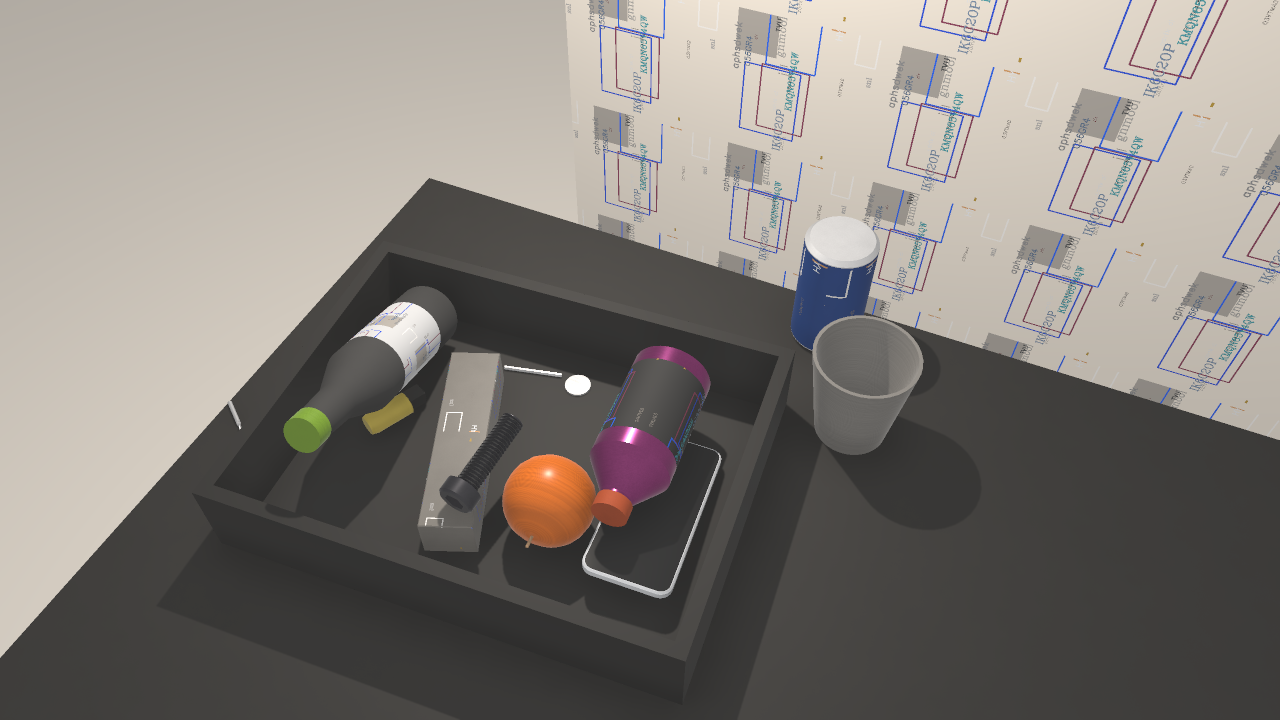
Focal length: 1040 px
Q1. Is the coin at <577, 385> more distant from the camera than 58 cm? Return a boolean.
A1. true

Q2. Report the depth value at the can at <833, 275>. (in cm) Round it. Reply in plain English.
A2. Along the camera's viewing axis, the can at <833, 275> is 91 cm out.

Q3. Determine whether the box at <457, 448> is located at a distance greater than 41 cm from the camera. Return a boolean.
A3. true

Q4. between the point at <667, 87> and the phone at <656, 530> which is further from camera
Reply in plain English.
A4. From the camera's viewpoint, the farther of the point at <667, 87> and the phone at <656, 530> is the point at <667, 87>.

